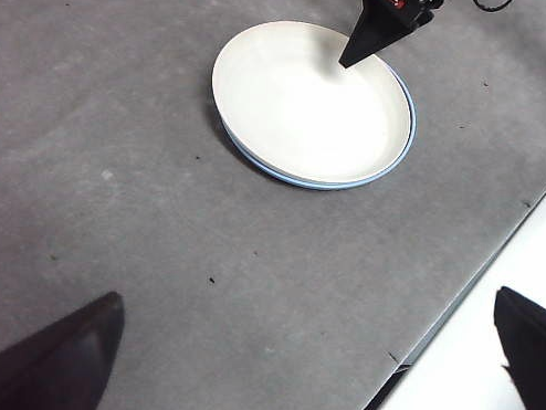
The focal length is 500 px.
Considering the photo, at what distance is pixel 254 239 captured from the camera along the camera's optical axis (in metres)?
0.441

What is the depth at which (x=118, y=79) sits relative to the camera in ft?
1.682

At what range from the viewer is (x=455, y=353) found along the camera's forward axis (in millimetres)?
411

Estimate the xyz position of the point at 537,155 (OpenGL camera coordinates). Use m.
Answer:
(0.288, 0.054, -0.528)

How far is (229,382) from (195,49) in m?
0.346

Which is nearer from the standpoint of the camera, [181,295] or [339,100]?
[181,295]

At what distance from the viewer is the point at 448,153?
1.694ft

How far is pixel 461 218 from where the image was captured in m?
0.477

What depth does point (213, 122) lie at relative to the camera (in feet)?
1.639

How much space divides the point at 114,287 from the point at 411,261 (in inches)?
9.93

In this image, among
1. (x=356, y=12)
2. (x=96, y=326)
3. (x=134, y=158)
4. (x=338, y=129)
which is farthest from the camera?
(x=356, y=12)

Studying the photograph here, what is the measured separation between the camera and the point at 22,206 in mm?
434

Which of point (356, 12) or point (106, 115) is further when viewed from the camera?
point (356, 12)

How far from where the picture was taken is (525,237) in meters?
0.471

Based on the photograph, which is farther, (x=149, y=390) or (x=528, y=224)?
(x=528, y=224)

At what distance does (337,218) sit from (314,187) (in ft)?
0.118

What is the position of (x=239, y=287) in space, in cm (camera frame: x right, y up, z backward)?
(-2.7, -6.8, -41.9)

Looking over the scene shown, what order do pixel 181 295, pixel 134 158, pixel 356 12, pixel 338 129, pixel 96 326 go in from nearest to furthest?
1. pixel 96 326
2. pixel 181 295
3. pixel 134 158
4. pixel 338 129
5. pixel 356 12

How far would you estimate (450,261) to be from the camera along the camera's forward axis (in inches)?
17.82

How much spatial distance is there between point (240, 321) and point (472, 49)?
1.444ft

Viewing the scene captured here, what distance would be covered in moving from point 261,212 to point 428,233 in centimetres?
15.8

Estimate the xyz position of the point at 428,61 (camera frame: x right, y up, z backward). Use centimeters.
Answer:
(18.5, 17.2, -58.2)

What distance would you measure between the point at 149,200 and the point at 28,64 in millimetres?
197
